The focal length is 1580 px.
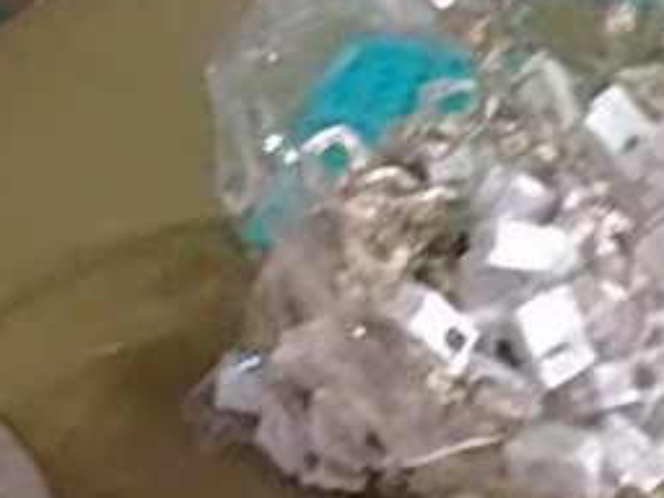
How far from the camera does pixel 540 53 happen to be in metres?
0.516

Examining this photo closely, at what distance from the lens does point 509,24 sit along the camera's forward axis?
0.519 metres

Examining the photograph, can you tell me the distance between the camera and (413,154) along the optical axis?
0.504 m

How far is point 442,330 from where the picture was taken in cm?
46.1

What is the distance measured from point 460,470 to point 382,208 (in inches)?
3.29

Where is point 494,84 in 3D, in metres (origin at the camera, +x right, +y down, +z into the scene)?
(0.053, -0.054, 0.511)

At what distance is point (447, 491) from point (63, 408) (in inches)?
6.95

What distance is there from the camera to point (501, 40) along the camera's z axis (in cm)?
51.8

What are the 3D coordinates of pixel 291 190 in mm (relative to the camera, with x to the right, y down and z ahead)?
(-12, -17, 475)

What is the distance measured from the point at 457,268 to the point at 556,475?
0.229 feet

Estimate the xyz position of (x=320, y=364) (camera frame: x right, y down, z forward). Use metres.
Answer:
(-0.003, 0.037, 0.507)

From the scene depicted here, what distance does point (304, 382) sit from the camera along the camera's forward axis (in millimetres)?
516

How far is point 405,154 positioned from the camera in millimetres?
505

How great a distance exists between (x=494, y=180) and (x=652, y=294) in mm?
60

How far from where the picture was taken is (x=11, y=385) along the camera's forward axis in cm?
61.2

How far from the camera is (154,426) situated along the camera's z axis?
0.590 metres

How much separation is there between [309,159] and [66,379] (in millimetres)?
178
